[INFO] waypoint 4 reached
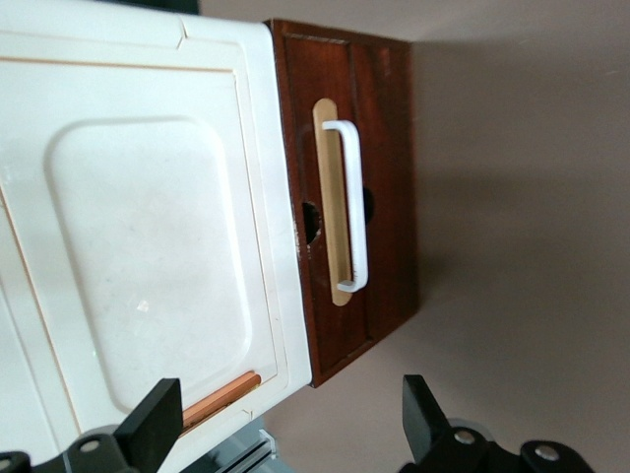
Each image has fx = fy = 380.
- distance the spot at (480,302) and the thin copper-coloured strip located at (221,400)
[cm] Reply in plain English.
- Roughly 31.7 cm.
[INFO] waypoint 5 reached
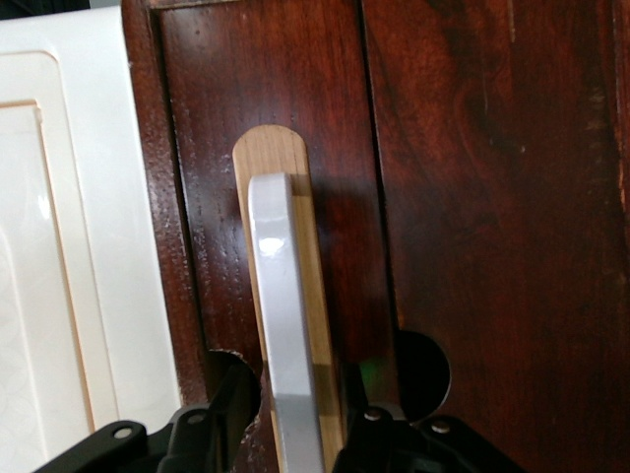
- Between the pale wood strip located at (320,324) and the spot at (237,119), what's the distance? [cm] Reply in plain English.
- roughly 8.4 cm
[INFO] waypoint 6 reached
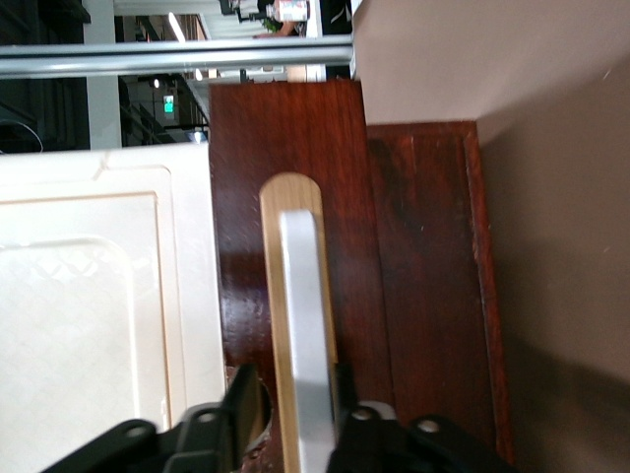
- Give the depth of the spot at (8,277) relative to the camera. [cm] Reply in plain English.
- Its depth is about 26.6 cm.
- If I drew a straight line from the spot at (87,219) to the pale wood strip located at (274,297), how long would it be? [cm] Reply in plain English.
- About 18.9 cm apart.
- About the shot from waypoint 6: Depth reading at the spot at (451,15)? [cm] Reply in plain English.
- It's about 30.1 cm away.
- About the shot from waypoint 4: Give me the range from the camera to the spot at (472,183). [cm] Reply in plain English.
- Approximately 42.5 cm.
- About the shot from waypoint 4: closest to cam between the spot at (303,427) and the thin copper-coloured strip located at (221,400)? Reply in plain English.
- The thin copper-coloured strip located at (221,400), I think.
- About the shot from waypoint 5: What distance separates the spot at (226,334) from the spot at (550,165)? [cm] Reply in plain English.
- Close to 14.5 cm.
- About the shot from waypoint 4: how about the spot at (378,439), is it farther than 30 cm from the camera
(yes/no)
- yes
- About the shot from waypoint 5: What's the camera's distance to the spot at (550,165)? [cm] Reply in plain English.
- It's about 14.6 cm away.
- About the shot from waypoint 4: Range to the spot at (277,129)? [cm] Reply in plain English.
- Roughly 32.3 cm.
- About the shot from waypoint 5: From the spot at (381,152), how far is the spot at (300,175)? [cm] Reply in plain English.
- Roughly 3.2 cm in a straight line.
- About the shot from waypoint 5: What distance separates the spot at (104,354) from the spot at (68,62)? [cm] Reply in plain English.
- Just about 11.9 cm.
